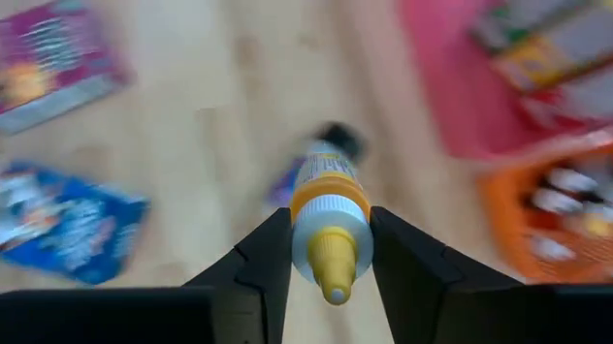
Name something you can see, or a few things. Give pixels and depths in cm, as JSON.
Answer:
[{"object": "small yellow-capped bottle", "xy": [329, 213], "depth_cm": 9.8}]

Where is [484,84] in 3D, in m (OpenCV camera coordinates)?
(0.191, -0.094, 0.336)

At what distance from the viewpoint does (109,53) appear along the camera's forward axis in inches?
10.60

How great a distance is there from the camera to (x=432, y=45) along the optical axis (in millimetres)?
336

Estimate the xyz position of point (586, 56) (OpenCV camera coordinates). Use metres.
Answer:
(0.230, -0.095, 0.256)

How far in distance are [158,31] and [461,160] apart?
333mm

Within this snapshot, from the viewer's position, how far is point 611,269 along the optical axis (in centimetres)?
26.9

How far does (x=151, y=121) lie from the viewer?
30.1 cm

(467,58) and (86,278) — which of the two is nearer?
(86,278)

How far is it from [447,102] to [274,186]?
20.2cm

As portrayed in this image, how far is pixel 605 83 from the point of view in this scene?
0.244 metres

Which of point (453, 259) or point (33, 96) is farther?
point (33, 96)

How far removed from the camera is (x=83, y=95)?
0.279 meters

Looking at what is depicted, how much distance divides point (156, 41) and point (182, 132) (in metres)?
0.096

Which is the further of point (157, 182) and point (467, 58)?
point (467, 58)

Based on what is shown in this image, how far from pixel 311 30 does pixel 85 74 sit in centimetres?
21.0

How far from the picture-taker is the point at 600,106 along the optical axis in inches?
10.12

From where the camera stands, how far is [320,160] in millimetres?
150
